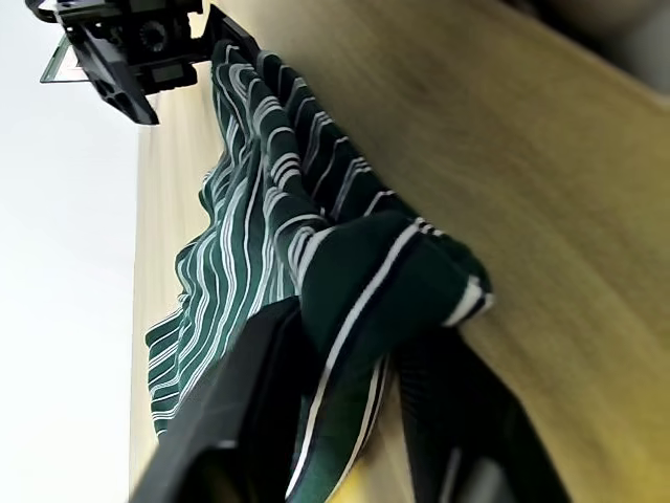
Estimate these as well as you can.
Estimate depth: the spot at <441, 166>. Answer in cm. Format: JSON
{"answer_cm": 10.1}
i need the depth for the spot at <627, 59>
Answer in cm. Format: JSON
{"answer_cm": 6.9}
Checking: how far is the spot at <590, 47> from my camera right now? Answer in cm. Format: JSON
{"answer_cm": 7.5}
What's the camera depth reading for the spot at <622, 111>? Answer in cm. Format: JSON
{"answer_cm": 6.6}
